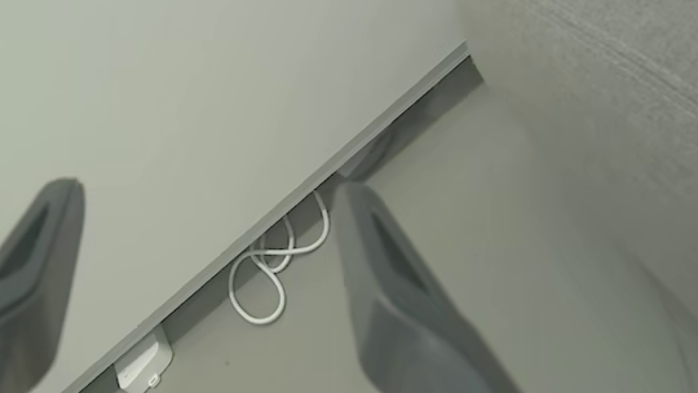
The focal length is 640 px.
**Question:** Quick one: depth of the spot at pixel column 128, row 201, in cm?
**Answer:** 79.9

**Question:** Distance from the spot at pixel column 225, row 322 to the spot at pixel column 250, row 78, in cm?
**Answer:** 37.8

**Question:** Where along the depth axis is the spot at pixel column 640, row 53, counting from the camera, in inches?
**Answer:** 11.2

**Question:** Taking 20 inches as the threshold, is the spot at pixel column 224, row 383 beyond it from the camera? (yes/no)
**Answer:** yes

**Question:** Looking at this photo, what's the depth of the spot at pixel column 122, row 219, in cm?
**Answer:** 81.2

